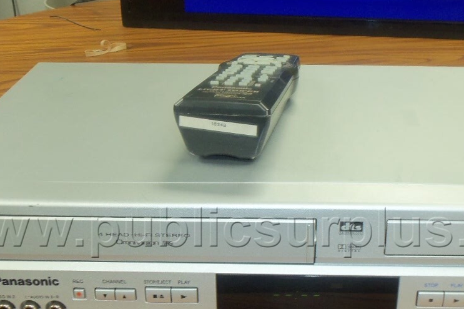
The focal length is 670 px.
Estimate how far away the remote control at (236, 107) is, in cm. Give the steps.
Edge pixels: (174, 103), (288, 103)
Real size parallel to the image plane ≈ 8.1 cm
Size in pixels = 288 − 174 = 114 px
Distance from the camera = focal length × real size / size in pixels = 670 × 8.1 / 114 = 47.6 cm
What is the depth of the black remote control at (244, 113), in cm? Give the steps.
Edge pixels: (174, 104), (287, 103)
Real size parallel to the image plane ≈ 8.1 cm
Size in pixels = √((287 − 174)² + (104 − 103)²) = 113 px
Distance from the camera = focal length × real size / size in pixels = 670 × 8.1 / 113 = 48.0 cm
